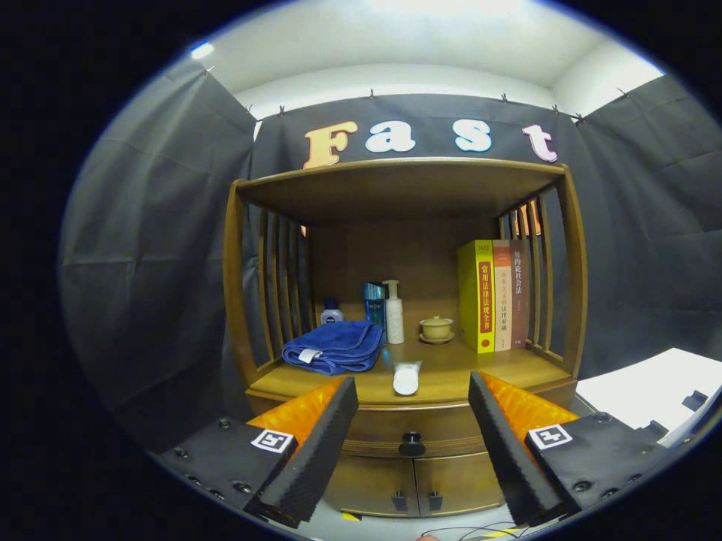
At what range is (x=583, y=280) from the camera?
256mm

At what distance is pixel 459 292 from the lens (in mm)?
614

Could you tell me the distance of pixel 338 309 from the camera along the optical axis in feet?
2.227

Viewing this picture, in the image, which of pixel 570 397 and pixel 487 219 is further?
pixel 487 219

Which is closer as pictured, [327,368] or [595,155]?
[327,368]

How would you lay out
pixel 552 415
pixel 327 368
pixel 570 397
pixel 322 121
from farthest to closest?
pixel 322 121 → pixel 327 368 → pixel 570 397 → pixel 552 415

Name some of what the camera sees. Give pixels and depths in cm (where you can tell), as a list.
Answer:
- saucer (437, 339): 54.9 cm
- countertop (453, 376)

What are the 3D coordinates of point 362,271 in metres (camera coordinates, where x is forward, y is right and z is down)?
(0.678, 0.002, 0.003)

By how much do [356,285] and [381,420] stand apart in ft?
1.429

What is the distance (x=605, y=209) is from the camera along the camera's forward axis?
22.18 inches

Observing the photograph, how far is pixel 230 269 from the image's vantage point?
357 mm

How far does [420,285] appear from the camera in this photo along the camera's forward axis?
2.114 feet

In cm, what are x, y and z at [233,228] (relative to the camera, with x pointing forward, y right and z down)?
(36.8, -21.6, -7.9)

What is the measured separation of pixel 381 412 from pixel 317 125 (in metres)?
1.081

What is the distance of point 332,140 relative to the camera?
82.4cm

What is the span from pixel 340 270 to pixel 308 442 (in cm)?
62.5

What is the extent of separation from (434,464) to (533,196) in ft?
2.006

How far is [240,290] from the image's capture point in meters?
0.376
